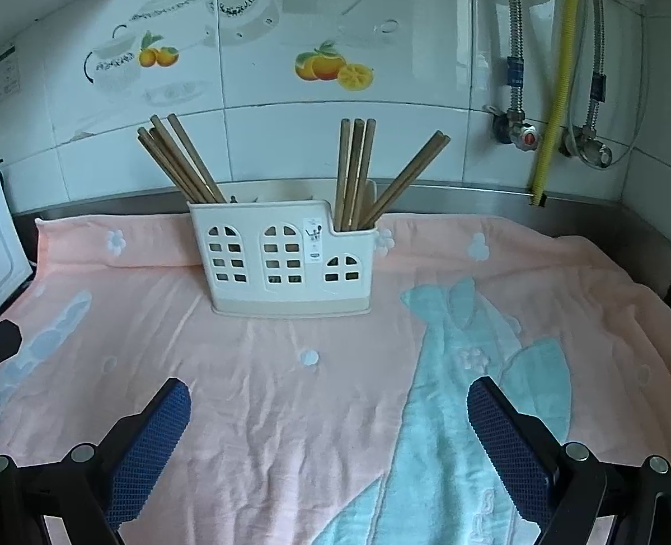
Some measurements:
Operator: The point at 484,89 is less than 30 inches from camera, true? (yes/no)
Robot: Yes.
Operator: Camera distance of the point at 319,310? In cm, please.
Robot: 39.1 centimetres.
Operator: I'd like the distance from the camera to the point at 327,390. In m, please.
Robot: 0.307 metres.
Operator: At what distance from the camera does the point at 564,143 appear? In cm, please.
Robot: 40.9 centimetres.
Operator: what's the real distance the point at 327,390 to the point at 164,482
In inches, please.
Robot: 6.7 inches.
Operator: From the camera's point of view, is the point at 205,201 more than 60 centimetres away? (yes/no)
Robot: No.
